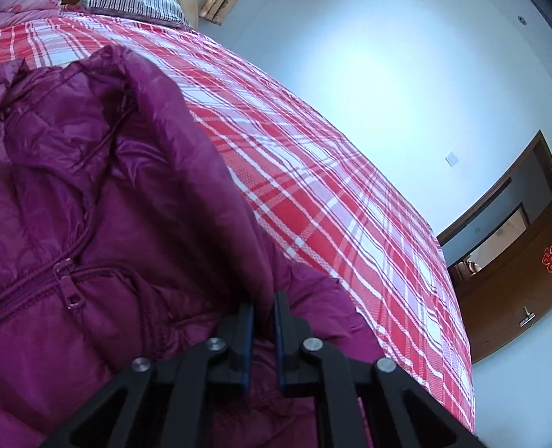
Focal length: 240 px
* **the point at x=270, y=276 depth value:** 11.0 centimetres
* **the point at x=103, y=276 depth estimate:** 7.6 centimetres
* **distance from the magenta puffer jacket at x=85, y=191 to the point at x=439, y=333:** 43.7 centimetres
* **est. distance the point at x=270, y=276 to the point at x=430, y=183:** 194.4 centimetres
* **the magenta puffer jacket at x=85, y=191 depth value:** 8.4 centimetres
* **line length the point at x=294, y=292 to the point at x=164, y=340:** 7.1 centimetres
